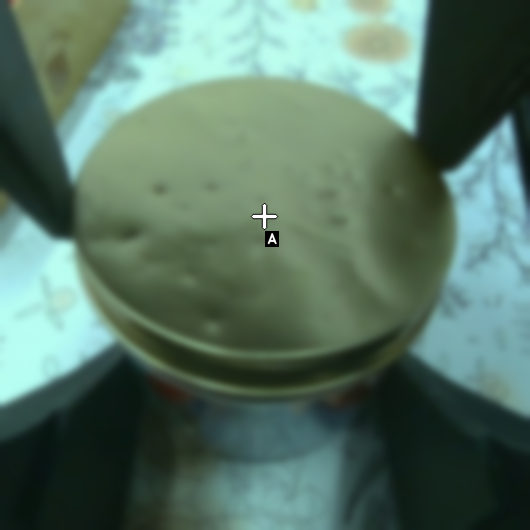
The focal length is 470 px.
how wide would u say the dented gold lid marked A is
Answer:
The real width of the dented gold lid marked A is roughly 7.7 centimetres.
